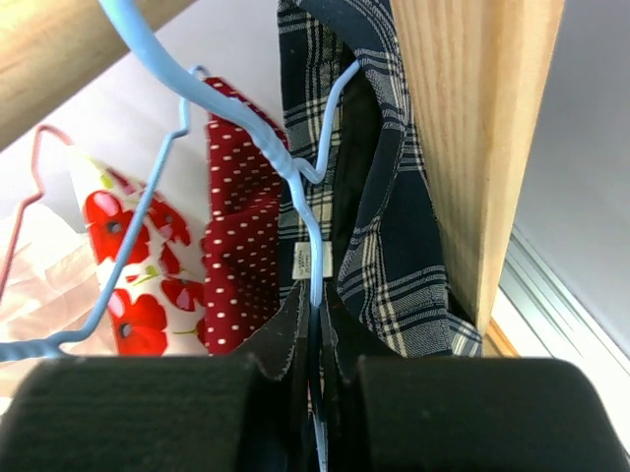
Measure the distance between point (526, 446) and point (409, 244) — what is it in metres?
0.165

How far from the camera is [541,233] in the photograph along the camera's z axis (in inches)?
21.10

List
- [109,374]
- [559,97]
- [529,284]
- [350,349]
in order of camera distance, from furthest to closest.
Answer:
[529,284], [559,97], [350,349], [109,374]

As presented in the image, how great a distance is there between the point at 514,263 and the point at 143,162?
55.3 centimetres

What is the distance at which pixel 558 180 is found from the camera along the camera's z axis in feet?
1.399

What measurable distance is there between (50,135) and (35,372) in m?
0.520

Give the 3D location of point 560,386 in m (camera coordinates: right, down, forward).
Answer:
(0.020, 0.012, 0.032)

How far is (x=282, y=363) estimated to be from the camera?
73mm

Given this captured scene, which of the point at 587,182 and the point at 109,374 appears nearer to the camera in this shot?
the point at 109,374

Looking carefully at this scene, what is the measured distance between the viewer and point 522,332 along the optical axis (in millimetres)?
516

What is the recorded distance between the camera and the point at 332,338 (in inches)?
3.46

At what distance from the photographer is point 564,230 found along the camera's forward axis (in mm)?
475

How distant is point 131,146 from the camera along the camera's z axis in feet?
1.644

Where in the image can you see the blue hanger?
[316,266]

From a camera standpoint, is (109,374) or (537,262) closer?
(109,374)

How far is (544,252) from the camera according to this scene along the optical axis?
1.832ft

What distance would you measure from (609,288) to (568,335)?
0.090m

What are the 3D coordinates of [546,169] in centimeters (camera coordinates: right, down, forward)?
(26.1, -8.1, 43.8)
